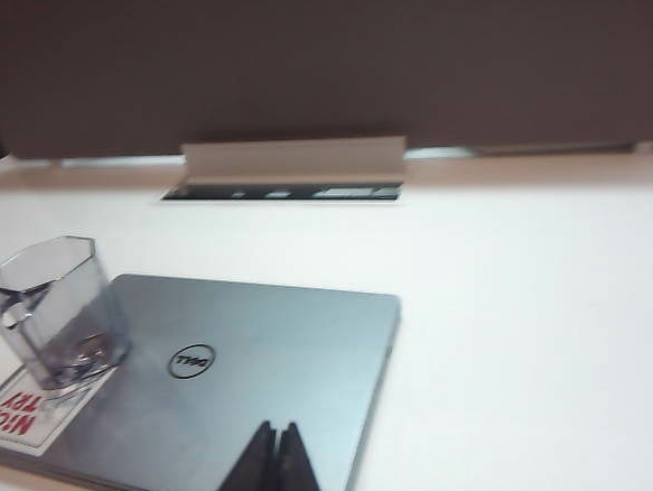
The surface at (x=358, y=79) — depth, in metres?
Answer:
Roughly 0.730 metres.
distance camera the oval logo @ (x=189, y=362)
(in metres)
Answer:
Looks like 0.440 metres.
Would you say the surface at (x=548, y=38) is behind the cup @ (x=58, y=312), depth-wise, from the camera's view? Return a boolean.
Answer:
true
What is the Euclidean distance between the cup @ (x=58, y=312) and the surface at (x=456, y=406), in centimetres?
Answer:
Roughly 31.0 centimetres.
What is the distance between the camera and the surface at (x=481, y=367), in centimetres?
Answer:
Maybe 41.6 centimetres.
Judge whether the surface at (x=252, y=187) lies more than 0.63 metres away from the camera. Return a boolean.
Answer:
true
